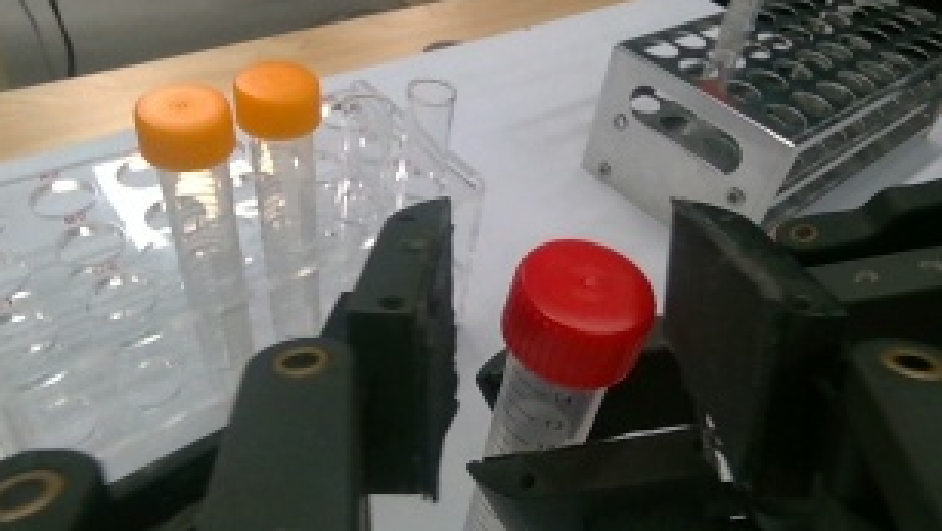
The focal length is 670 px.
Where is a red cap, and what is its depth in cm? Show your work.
Location: (581, 305)
Opposite edges: (509, 291), (646, 337)
Size in pixels = sqrt((646 - 509)**2 + (337 - 291)**2) = 145 px
Physical size ~ 2.0 cm
Depth = focal length * physical size / size in pixels = 670 * 2.0 / 145 = 9.2 cm
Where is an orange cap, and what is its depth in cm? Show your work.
Location: (179, 115)
Opposite edges: (185, 84), (185, 170)
Size in pixels = 170 - 84 = 86 px
Physical size ~ 2.0 cm
Depth = focal length * physical size / size in pixels = 670 * 2.0 / 86 = 15.6 cm
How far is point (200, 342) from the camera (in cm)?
19.3
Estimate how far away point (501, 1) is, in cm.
58.3
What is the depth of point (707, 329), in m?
0.088
